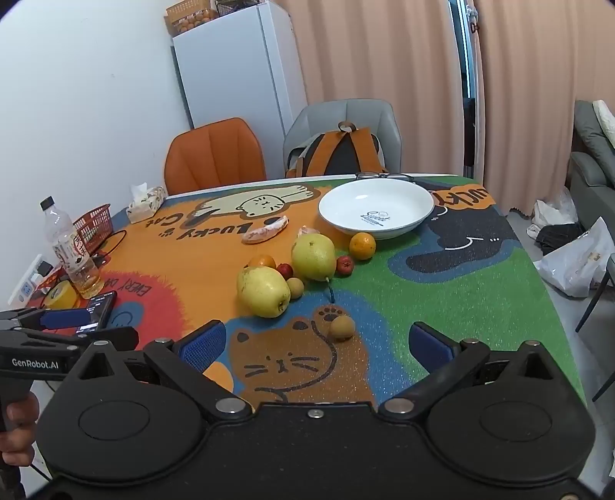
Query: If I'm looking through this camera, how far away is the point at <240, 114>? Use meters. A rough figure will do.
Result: Estimated at 1.24 meters.
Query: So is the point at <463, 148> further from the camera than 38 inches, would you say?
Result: yes
